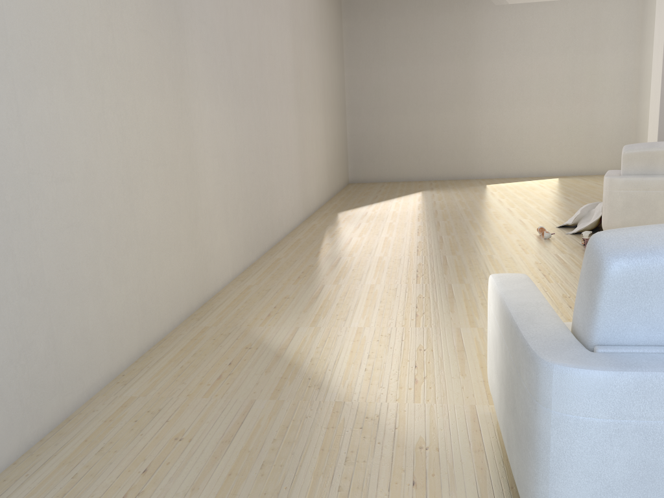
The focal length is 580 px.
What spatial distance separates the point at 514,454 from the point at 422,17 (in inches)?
415

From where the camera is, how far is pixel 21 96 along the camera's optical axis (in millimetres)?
2104

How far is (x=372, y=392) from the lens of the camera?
2.43 metres

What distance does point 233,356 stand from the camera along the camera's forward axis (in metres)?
2.90

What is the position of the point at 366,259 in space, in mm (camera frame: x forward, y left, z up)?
(4901, -290, -86)

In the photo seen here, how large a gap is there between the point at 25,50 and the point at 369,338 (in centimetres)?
203

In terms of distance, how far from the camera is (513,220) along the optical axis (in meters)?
6.41

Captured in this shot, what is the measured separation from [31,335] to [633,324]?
199cm

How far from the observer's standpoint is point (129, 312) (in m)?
2.85

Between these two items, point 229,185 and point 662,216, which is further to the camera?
point 662,216

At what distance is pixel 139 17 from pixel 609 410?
2.85 m

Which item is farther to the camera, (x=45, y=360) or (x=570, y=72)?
(x=570, y=72)

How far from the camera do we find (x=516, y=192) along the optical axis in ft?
29.3

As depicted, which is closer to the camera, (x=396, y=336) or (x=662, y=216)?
(x=396, y=336)

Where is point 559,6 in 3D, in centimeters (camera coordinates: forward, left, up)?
(1043, -413, 441)

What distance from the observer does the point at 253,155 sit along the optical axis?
16.4ft

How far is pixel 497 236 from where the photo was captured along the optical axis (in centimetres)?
559

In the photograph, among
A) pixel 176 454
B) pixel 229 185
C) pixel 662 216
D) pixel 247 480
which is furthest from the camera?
pixel 662 216

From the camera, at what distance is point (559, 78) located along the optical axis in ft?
35.0

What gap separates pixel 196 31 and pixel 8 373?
8.45 feet

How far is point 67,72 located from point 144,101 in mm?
679

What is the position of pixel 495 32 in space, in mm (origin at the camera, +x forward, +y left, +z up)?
(10679, -3041, 4028)

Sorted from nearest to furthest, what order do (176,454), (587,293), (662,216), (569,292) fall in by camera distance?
(587,293)
(176,454)
(569,292)
(662,216)
